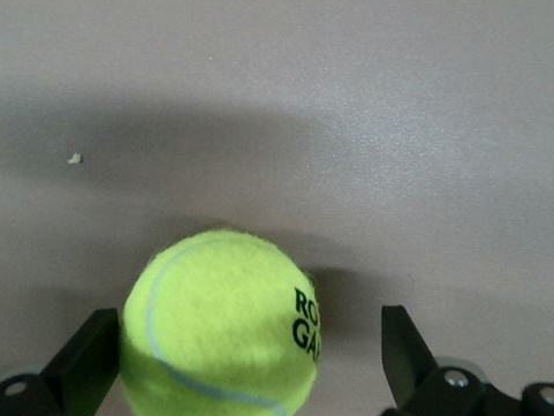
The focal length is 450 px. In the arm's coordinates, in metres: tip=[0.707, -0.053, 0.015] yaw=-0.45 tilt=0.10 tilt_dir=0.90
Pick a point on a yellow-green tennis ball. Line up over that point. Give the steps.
Yellow-green tennis ball: pixel (222, 341)
Going straight down, the gripper lands at: (250, 316)
Offset right in the image ≈ -0.007 m
Offset up in the image ≈ 0.005 m (measured parallel to the ground, though from here the point appears below the landing spot)
Image right, in the arm's axes = (cos(yaw), sin(yaw)) = (cos(-0.45), sin(-0.45)) = (0.900, -0.435)
Image up, in the arm's axes = (-sin(yaw), cos(yaw)) = (0.435, 0.900)
Move = offset right · image right + offset up · image up = -0.007 · (0.900, -0.435) + 0.005 · (0.435, 0.900) = (-0.004, 0.008) m
New position = tip + move = (0.707, -0.053) + (-0.004, 0.008) = (0.703, -0.045) m
Distance to move = √((-0.004)² + 0.008²) = 0.009 m
Lined up before the move (within 0.02 m)? 0.009 < 0.02, so yes
